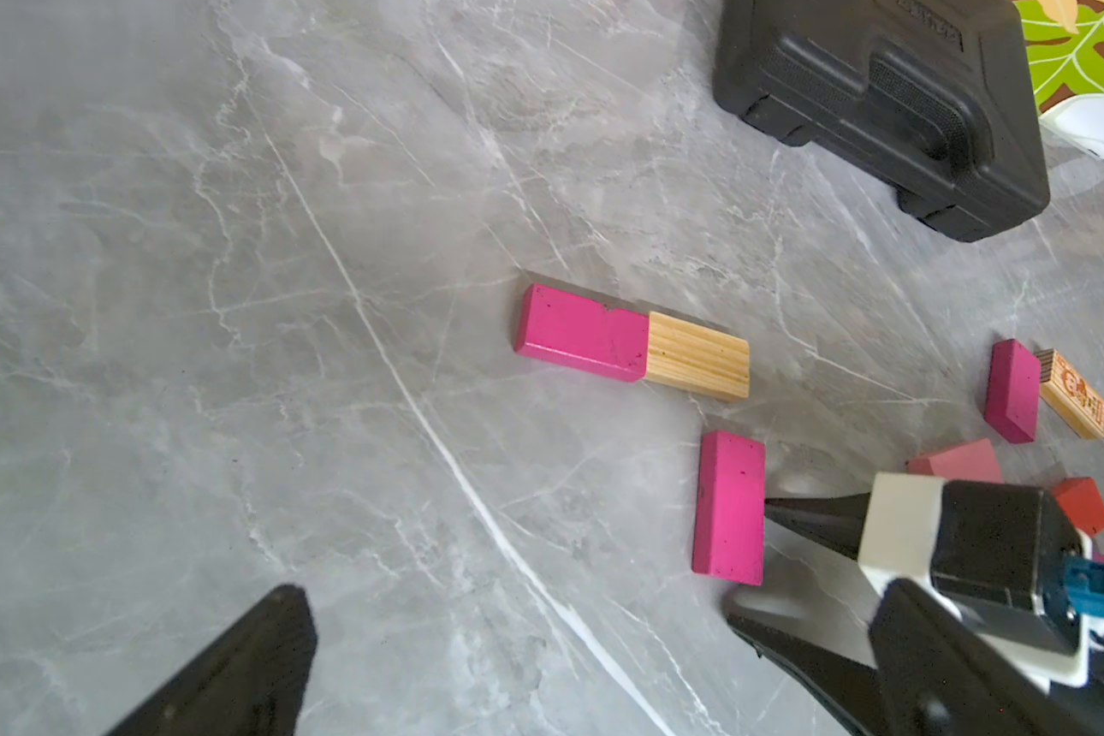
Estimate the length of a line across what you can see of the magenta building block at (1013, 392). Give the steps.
Physical size ≈ 6.4 cm
Edge pixels: (1007, 440), (1020, 343)
Size in the image = √((1020 - 1007)² + (440 - 343)²) = 98 px
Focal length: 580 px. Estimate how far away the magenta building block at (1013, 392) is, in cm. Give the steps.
Distance = focal length · physical size / size in the image = 580 · 6.4 / 98 = 37.9 cm
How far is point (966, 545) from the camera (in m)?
0.152
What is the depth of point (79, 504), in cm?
18.3
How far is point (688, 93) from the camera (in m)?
0.358
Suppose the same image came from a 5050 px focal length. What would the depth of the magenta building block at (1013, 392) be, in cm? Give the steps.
Distance = focal length · physical size / size in the image = 5050 · 6.4 / 98 = 329.8 cm
